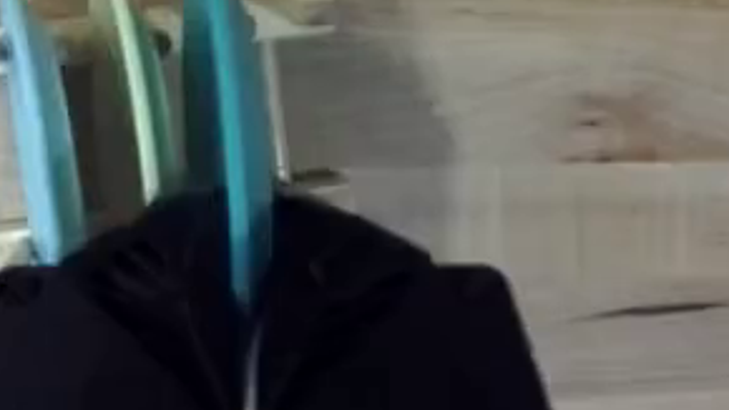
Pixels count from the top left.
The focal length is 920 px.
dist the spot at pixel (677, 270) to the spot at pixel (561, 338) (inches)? Close to 2.0 in.
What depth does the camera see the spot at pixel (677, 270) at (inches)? The depth is 14.7 in.
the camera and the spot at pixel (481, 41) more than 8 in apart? yes
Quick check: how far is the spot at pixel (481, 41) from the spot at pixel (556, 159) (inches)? Best guess: 2.1 in.
